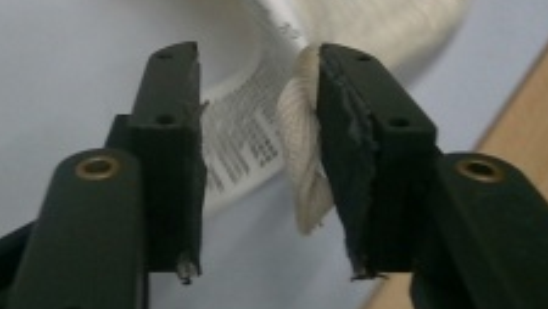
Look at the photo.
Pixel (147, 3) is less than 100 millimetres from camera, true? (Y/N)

N.

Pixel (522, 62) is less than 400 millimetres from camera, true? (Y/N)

Y.

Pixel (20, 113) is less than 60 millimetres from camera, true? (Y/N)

N.

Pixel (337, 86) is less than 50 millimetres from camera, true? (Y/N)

N.

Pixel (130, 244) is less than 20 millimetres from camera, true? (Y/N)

N.

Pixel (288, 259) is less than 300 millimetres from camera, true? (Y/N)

Y.

